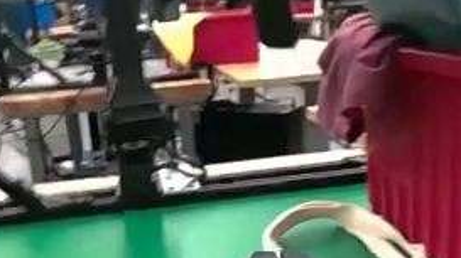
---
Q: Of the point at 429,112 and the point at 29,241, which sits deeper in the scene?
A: The point at 29,241.
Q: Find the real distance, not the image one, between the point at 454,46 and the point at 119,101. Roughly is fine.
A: 43cm.
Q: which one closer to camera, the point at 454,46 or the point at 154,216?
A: The point at 454,46.
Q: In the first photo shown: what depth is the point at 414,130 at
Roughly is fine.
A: 51cm.
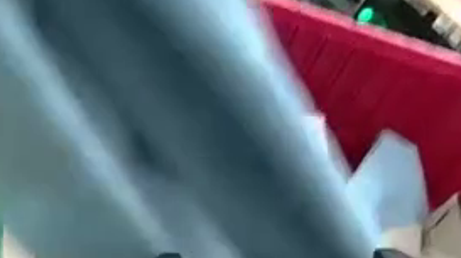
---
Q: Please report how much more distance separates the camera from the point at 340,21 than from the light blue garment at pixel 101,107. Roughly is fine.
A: 38cm.
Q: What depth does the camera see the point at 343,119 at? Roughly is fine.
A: 56cm.
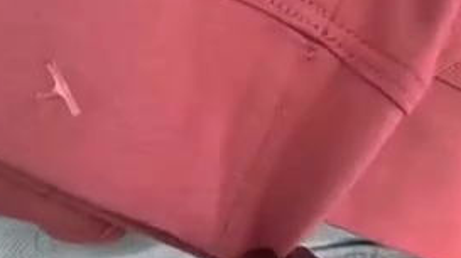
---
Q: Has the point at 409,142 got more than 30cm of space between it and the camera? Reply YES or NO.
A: NO.
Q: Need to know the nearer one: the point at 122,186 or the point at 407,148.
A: The point at 122,186.
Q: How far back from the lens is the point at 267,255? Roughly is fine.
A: 10cm.
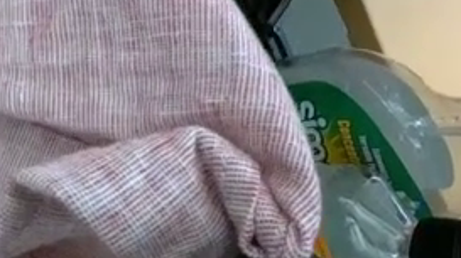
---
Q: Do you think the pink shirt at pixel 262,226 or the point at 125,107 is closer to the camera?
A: The pink shirt at pixel 262,226.
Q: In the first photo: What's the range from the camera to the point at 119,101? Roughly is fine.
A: 72cm.
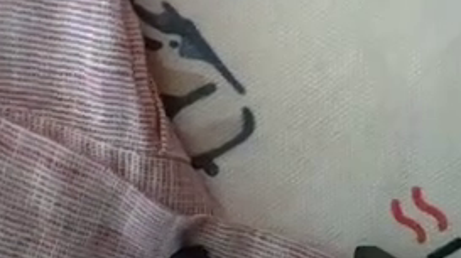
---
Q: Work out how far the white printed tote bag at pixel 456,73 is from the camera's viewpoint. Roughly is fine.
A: 10cm.
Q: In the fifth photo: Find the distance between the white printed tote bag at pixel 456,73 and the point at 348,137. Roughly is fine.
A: 2cm.
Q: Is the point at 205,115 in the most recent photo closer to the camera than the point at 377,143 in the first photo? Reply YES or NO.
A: YES.
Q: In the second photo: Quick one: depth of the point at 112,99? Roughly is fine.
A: 12cm.
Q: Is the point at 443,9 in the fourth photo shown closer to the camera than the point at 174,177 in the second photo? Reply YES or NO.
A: NO.
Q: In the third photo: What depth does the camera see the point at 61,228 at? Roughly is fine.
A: 11cm.
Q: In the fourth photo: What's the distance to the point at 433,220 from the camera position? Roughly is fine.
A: 25cm.
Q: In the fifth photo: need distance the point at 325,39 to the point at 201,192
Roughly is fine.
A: 4cm.
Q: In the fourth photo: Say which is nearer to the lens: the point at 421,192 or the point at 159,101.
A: The point at 159,101.
